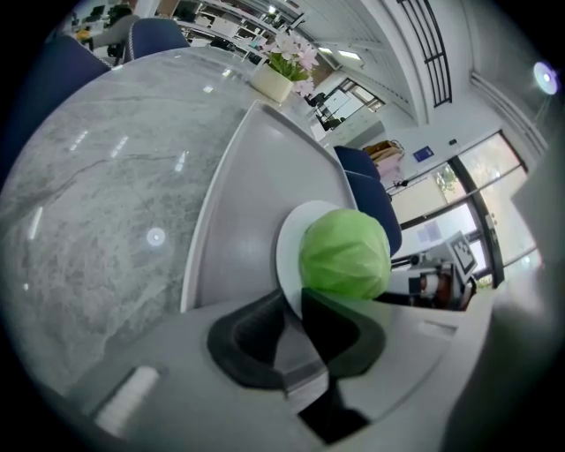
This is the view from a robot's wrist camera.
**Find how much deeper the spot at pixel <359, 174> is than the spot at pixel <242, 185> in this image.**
Depth difference is 0.344 metres.

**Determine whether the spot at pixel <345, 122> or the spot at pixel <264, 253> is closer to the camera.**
Closer: the spot at pixel <264, 253>

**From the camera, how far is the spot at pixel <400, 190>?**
I'd say 2.667 metres.

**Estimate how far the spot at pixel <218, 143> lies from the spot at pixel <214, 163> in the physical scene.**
About 0.037 metres apart.

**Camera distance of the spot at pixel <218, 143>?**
It's about 0.139 metres away.

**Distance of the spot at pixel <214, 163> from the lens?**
Depth: 0.127 metres.

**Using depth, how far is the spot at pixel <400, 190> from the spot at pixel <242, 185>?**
3.853 metres or so.

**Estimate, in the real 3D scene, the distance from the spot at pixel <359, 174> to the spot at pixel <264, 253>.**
Close to 0.520 metres.

